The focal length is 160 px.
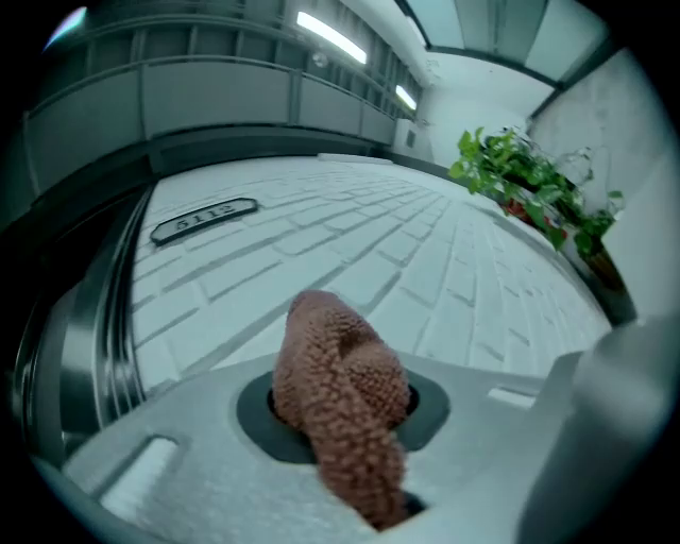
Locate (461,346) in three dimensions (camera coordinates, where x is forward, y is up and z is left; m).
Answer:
(0.152, -0.091, -0.142)

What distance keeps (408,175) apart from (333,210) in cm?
146.0

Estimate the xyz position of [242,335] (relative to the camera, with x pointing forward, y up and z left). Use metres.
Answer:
(0.135, -0.064, 0.096)

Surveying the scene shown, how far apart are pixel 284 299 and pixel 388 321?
4.77 inches

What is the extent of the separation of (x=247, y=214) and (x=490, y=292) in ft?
1.76

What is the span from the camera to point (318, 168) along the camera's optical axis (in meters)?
0.98

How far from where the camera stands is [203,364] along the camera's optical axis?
99 millimetres

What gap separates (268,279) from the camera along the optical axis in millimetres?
194

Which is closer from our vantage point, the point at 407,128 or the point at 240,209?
the point at 240,209

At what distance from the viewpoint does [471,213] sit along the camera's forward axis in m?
0.71

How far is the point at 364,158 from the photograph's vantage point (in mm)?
1888

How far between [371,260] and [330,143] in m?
2.66

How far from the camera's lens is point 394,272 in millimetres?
240

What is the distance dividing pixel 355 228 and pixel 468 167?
116.7 cm

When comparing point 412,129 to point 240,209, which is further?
point 412,129

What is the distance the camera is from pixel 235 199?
0.38 meters

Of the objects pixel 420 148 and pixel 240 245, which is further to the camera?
pixel 420 148

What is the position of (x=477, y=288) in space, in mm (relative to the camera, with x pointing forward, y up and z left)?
(238, -35, -246)

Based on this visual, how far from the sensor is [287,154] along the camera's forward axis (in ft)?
5.63

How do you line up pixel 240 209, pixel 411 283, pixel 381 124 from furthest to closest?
pixel 381 124, pixel 240 209, pixel 411 283

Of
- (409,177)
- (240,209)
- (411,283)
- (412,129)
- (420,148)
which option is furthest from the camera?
(420,148)

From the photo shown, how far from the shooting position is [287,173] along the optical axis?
2.432 ft

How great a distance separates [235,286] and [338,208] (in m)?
0.32
